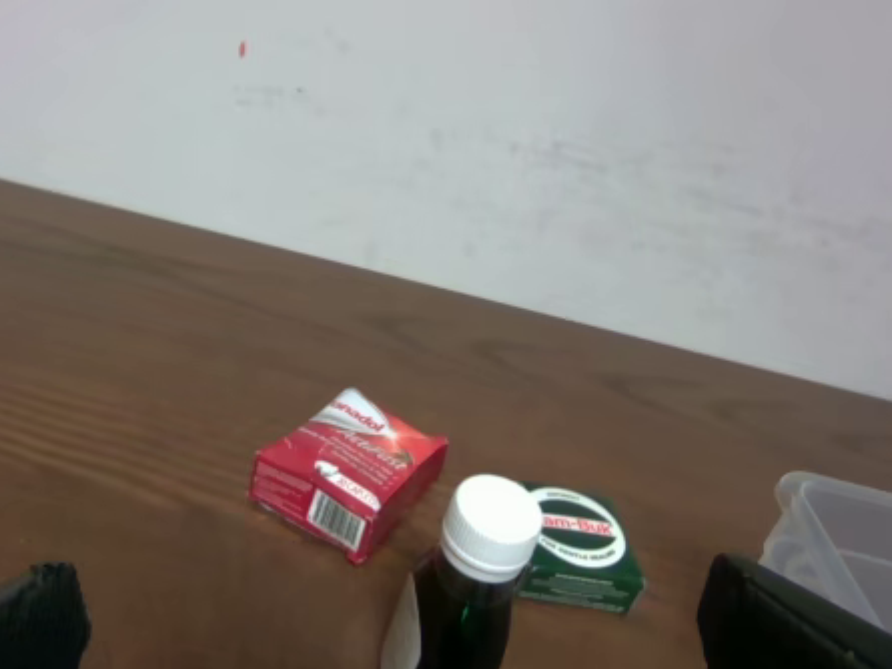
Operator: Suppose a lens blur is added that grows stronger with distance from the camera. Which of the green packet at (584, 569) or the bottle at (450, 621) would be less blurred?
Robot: The bottle.
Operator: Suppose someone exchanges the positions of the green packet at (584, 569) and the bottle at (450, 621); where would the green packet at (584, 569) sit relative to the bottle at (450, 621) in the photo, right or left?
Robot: Left.
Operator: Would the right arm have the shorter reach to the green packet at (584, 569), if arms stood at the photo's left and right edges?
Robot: Yes.
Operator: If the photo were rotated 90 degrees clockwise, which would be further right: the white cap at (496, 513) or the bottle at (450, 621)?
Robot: The white cap.
